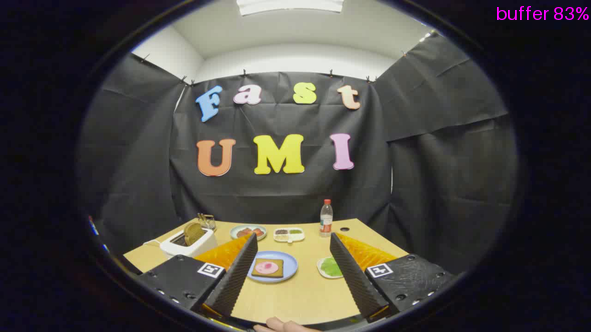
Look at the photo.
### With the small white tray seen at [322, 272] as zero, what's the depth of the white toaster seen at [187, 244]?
around -87 mm

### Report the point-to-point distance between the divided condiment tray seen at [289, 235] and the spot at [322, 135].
around 806 mm

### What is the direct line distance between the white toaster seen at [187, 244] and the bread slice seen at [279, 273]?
around 307 mm

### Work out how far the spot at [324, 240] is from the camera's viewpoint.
around 649 mm

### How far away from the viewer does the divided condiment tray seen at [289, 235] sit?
around 694 mm

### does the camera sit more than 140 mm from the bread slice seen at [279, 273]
yes

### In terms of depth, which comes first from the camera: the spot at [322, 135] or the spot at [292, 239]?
the spot at [292, 239]

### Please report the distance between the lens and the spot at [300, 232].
around 727 mm

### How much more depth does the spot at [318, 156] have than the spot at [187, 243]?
around 764 mm

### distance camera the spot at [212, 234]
around 390 mm

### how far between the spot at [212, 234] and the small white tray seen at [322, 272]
around 403 mm

